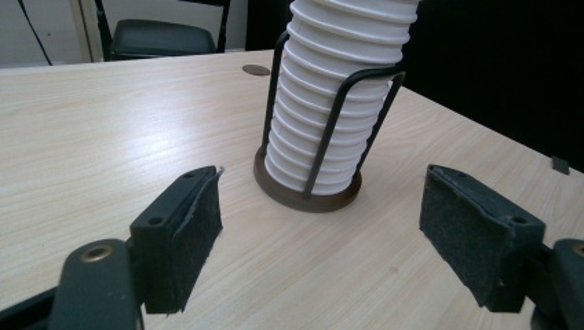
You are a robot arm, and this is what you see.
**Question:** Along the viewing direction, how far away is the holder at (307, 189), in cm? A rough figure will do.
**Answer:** 25 centimetres.

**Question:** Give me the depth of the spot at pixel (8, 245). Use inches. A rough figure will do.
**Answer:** 7 inches.

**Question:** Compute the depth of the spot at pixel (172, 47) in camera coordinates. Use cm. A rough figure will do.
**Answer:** 115 centimetres.

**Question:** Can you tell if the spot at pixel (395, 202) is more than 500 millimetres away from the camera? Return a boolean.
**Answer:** False

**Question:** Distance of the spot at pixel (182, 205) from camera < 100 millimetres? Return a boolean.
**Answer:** True

